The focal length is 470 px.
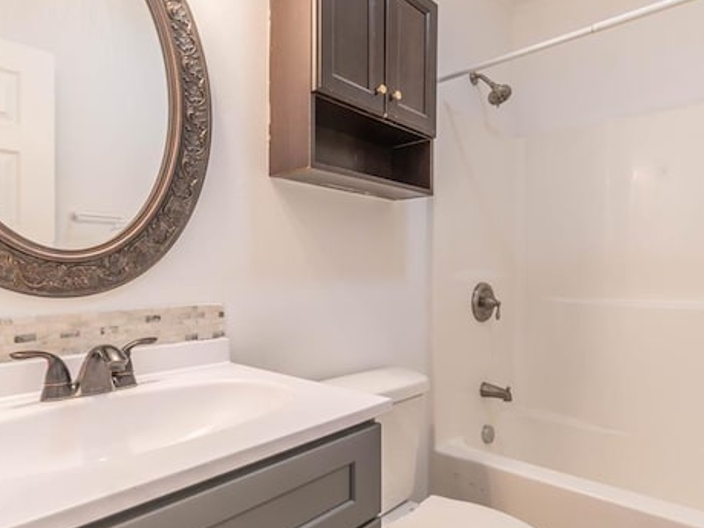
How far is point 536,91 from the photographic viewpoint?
226 centimetres

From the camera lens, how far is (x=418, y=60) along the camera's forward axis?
142cm

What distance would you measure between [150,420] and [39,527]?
46 centimetres

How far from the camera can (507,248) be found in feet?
7.28

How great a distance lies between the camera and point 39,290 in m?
0.94

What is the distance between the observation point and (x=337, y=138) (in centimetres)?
146

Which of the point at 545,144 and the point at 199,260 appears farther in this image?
the point at 545,144

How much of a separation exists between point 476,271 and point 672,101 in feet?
3.64

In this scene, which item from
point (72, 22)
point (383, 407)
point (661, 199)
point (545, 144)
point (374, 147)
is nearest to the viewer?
point (383, 407)

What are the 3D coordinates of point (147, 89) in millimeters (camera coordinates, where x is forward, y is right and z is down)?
(1094, -446, -387)

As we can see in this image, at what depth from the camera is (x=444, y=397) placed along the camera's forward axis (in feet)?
5.97

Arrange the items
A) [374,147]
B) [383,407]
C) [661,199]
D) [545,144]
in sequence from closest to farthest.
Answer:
[383,407] < [374,147] < [661,199] < [545,144]

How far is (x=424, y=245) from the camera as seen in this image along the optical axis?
1778 mm

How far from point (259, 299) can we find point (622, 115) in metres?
1.79

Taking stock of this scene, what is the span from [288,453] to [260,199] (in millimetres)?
740

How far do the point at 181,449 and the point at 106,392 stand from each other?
357 millimetres

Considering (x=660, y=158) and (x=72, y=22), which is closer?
(x=72, y=22)

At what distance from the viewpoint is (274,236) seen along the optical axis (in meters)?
1.30

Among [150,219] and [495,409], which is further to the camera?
[495,409]

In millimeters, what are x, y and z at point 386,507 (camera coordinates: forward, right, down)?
(1344, 103, 696)

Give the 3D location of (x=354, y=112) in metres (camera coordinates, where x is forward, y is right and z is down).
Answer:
(1.32, 0.01, -0.43)

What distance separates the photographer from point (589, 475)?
6.50 feet

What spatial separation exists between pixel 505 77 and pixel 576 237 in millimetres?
876
